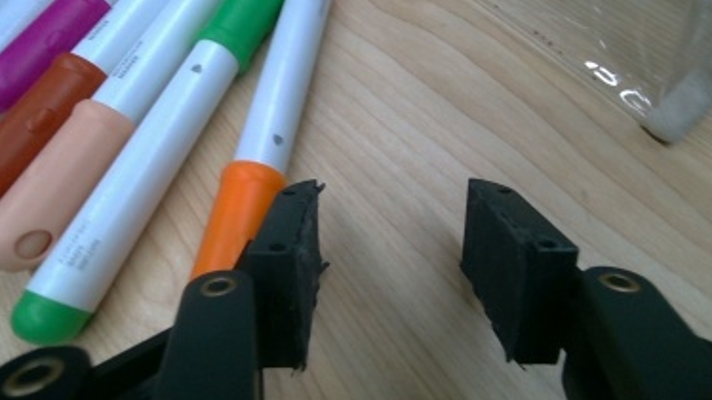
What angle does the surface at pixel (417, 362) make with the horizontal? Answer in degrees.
About 0 deg

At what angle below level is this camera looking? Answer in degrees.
About 66 deg

